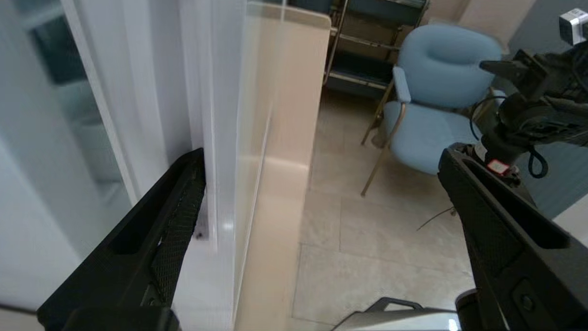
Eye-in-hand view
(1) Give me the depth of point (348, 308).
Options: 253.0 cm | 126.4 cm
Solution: 126.4 cm
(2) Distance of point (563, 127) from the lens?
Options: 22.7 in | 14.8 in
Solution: 22.7 in
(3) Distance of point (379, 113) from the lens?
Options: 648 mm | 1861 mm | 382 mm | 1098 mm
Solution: 1861 mm
